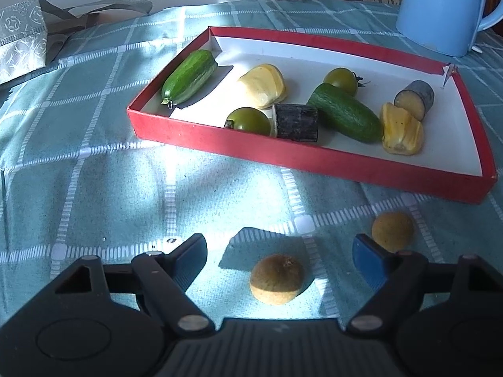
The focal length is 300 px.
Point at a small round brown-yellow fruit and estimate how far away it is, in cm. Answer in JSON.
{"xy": [275, 282], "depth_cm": 14.9}
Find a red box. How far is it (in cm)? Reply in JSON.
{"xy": [304, 55], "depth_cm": 34.5}
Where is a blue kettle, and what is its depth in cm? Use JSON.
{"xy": [440, 14], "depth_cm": 39.1}
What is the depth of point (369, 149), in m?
0.248
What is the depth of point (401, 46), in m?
0.417
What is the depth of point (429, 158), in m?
0.246
